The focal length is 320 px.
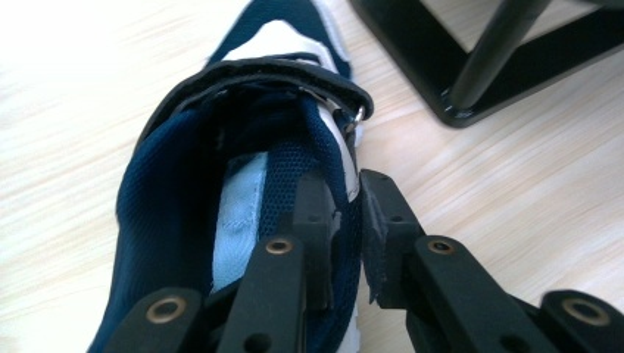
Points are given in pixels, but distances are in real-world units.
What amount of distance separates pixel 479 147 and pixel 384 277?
140mm

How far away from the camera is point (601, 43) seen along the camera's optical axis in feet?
0.644

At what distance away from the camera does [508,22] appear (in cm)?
12.9

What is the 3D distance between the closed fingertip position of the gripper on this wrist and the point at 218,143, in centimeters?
6.1

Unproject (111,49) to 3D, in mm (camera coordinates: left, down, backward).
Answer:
(138, -88, -218)

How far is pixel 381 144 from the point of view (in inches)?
7.41

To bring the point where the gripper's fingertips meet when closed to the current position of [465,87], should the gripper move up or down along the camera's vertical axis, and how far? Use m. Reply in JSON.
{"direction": "up", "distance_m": 0.054}

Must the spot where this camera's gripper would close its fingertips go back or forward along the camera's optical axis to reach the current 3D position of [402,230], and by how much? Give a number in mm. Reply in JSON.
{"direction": "back", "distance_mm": 38}

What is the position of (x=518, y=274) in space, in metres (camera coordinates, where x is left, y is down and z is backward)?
(-0.104, 0.049, -0.160)

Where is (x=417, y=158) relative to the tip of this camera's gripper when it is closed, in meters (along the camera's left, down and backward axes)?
(-0.051, -0.018, -0.071)

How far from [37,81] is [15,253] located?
11.4 cm

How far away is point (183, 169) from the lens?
0.118 m

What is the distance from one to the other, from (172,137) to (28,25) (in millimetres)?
227

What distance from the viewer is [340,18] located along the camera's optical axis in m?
0.223

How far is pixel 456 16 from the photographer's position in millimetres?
220

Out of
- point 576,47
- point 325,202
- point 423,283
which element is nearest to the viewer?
point 423,283

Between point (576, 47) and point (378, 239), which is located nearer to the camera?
point (378, 239)

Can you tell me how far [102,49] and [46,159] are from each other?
8.4 centimetres

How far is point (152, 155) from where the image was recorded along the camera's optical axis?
0.095 meters

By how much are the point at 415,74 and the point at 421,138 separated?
0.041 meters

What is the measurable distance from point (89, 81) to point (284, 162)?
6.56 inches

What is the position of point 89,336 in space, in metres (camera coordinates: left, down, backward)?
(0.109, 0.078, -0.155)

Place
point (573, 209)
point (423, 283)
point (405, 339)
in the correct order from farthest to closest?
point (573, 209), point (405, 339), point (423, 283)

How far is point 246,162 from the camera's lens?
145 millimetres

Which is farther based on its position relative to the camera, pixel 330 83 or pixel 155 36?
pixel 155 36

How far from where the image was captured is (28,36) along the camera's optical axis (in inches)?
8.80

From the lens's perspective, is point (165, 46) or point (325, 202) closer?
point (325, 202)
